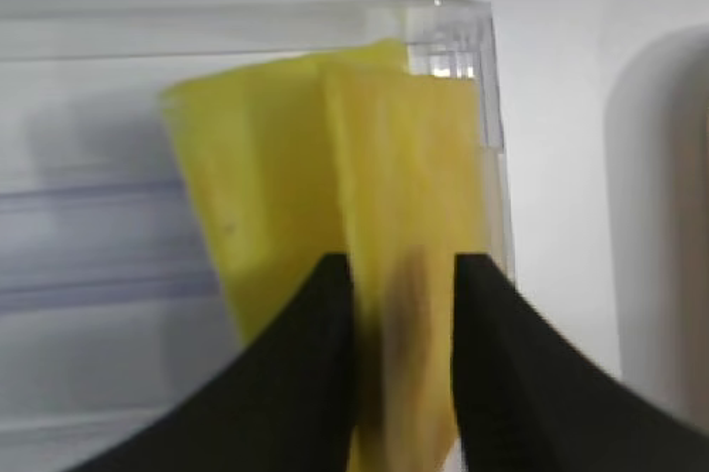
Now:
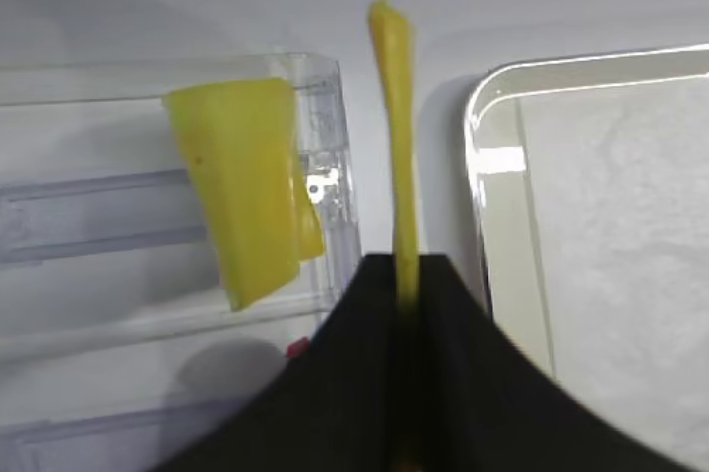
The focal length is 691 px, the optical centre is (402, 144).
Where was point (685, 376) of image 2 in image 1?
out of view
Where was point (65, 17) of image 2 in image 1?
out of view
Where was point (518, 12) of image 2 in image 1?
out of view
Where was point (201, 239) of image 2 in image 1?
hidden
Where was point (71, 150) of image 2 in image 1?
[46, 138]
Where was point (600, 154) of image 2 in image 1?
out of view
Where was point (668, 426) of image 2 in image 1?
out of view
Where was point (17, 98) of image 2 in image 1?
out of view
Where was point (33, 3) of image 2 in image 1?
out of view
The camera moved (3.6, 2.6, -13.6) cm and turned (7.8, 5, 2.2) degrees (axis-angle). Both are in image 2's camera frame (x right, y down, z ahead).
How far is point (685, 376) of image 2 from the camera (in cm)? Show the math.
Match in image 1: out of view, so can't triangulate
Estimated depth ~ 33.9 cm
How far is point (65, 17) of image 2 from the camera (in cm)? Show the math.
Match in image 1: out of view, so can't triangulate
Estimated depth ~ 32.9 cm
